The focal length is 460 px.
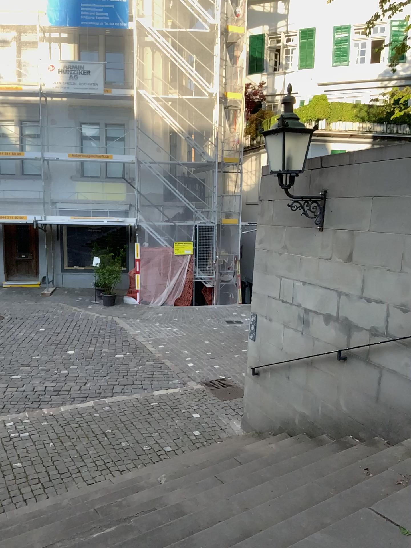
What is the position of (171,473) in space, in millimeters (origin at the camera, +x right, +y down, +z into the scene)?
(-310, 1904, 4254)

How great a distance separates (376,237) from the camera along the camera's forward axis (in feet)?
12.9

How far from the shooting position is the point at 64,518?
11.7ft

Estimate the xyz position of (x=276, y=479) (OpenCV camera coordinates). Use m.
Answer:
(0.51, 1.50, 3.25)

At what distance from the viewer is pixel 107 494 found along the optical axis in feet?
13.1

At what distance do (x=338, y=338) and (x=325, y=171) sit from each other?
1.65 metres

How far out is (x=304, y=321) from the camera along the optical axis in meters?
4.96

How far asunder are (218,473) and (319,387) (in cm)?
141

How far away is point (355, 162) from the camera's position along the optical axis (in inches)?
163

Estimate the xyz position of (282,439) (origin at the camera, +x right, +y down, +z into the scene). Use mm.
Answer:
(793, 1739, 4664)

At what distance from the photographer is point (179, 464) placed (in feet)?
14.9

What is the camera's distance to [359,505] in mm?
2389

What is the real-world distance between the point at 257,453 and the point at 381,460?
1265mm

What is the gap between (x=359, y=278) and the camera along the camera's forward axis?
4.14 metres

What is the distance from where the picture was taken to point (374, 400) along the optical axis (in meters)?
3.96
